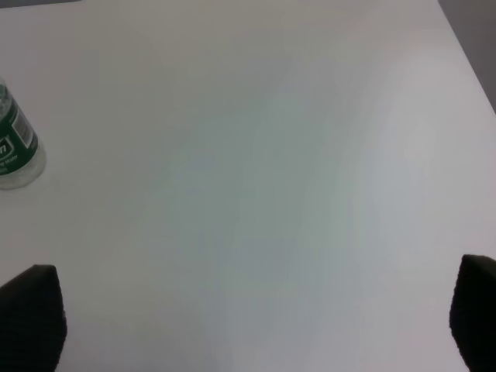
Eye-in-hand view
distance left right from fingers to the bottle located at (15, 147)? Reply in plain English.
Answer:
Measured left/right from the fingertips, the bottle located at (15, 147) sits 19.4 centimetres to the left.
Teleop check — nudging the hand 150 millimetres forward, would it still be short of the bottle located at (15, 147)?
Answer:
Yes.
